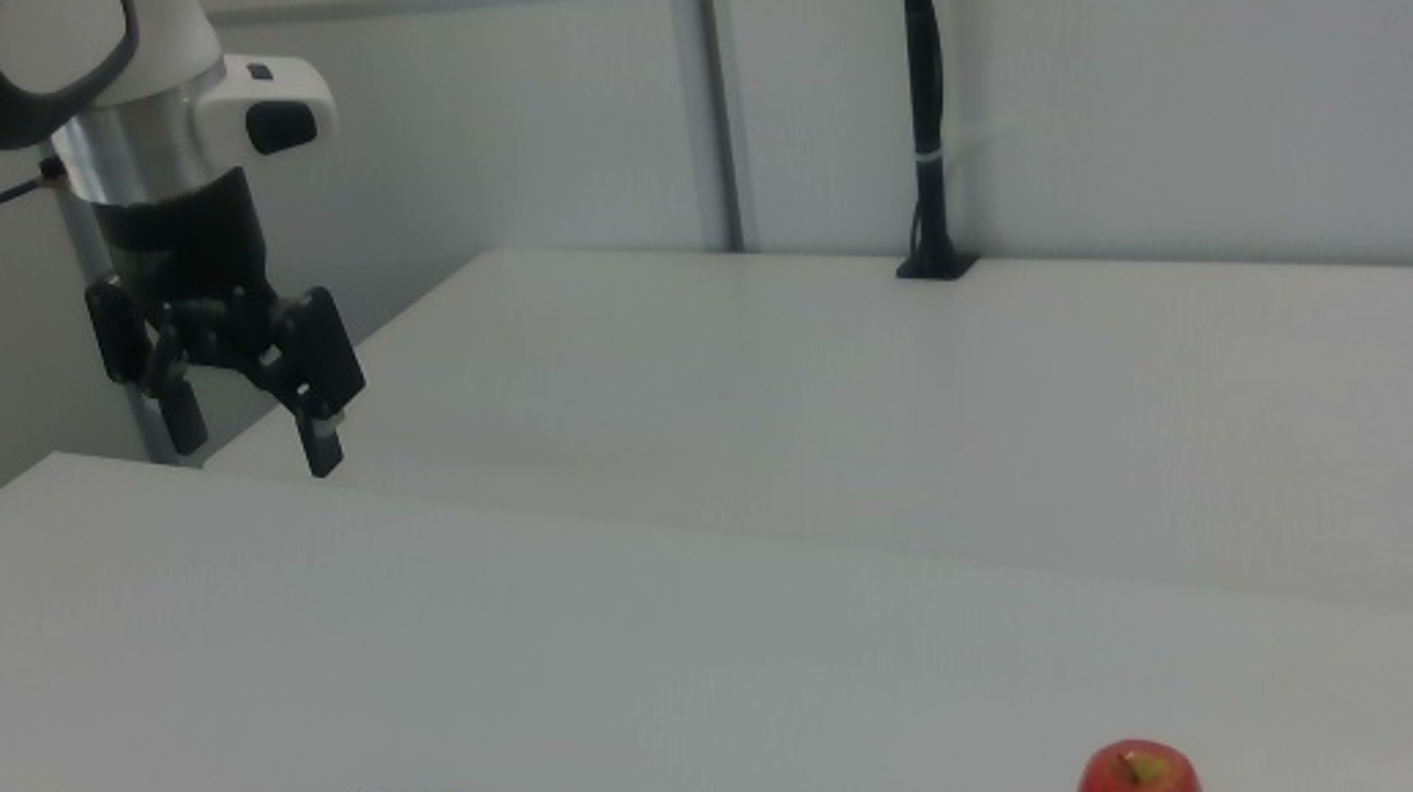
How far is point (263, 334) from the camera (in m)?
0.836
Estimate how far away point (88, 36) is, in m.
0.681
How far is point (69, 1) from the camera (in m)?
0.669
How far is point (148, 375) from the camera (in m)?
0.890
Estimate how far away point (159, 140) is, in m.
0.755
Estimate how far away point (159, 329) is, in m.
0.851
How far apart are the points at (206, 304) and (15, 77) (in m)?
0.191
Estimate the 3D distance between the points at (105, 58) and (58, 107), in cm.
3.0
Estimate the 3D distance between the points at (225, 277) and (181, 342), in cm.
6.3
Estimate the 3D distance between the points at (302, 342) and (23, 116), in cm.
18.7
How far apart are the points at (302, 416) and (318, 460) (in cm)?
2.9
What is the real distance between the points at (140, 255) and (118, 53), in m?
0.120
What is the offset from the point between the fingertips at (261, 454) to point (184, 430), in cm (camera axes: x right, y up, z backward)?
-4.4, 1.4, -0.7
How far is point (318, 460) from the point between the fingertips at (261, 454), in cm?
5.1
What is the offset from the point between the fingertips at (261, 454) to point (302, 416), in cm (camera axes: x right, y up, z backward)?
3.2, 1.5, 5.5
